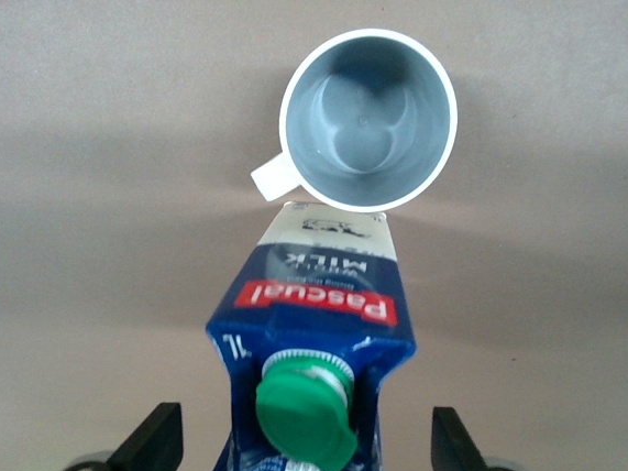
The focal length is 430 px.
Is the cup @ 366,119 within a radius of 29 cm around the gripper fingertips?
Yes
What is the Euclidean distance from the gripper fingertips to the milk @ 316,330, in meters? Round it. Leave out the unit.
0.05
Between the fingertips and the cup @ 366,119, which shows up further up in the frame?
The cup @ 366,119
